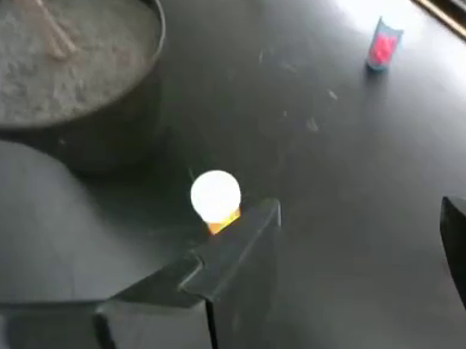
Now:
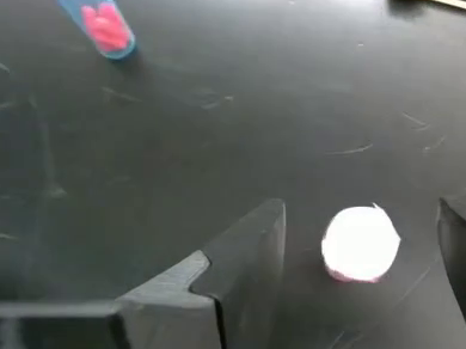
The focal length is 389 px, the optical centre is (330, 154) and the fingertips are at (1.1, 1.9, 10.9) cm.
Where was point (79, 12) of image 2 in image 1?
[376, 32]
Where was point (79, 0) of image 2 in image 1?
[389, 30]
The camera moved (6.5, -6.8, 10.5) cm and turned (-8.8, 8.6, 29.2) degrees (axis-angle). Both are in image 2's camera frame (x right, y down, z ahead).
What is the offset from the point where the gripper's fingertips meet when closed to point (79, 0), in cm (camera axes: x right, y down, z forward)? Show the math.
Same point in image 1: (389, 30)
Lens distortion: small
With the camera's turn undone = (389, 30) rotated by (8.8, -8.6, -29.2) degrees = (247, -37)
Shift in x = 247 - 79 = 168 px
Pixels from centre = 247 - 330 = -83 px
Depth = (focal length * move right - pixels from centre * move ahead) / shift = (389 * 6.5 - (-83) * 10.5) / 168 = (2528.5 - (-871.5)) / 168 = 3400 / 168 = 20.2 cm
Right of the camera: about -13.2 cm
Down from the camera: about -8.1 cm
Offset = (right, down, depth) - fingertips = (-13.2, -8.1, 20.2) - (1.1, 1.9, 10.9) = (-14.3, -10.0, 9.3) cm
Between the fingers? no
